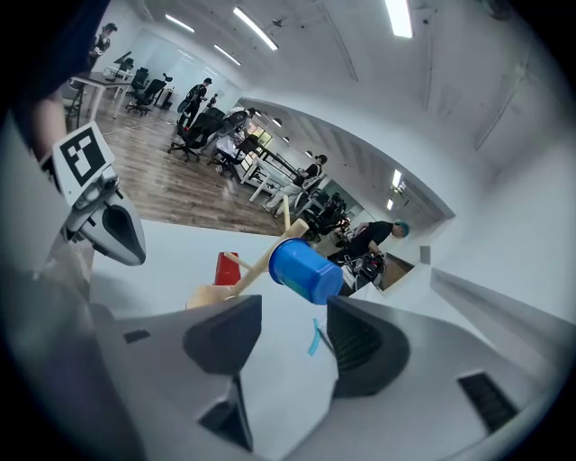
the surface at (x=265, y=341) depth	0.33 m.
farther-by the surface at (x=213, y=175) vs the surface at (x=347, y=307)	2.34 m.
distant one of the surface at (x=377, y=154), the surface at (x=301, y=330)	The surface at (x=377, y=154).
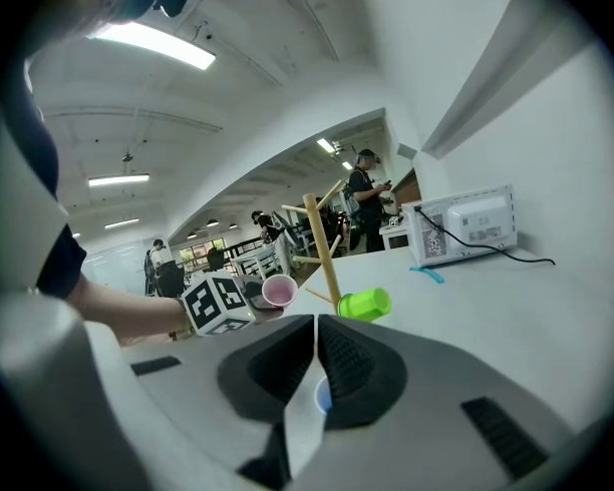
the surface at (x=242, y=154) depth	2.28 m.
farther-by the surface at (x=235, y=267) vs the surface at (x=436, y=177)	1.87 m.
distant one of the surface at (x=236, y=108), the surface at (x=336, y=164)	The surface at (x=336, y=164).
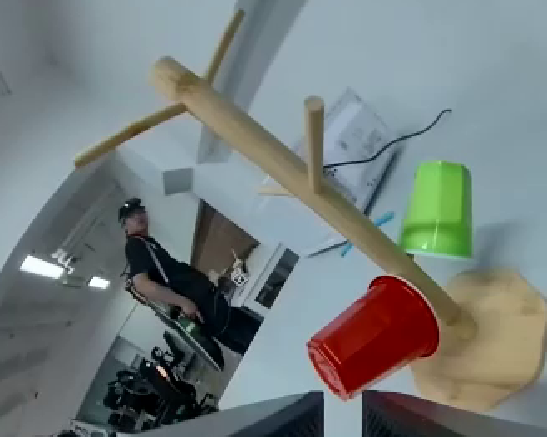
the surface at (x=348, y=238) depth	0.16 m.
distant one of the surface at (x=351, y=130), the surface at (x=398, y=326)	The surface at (x=351, y=130).
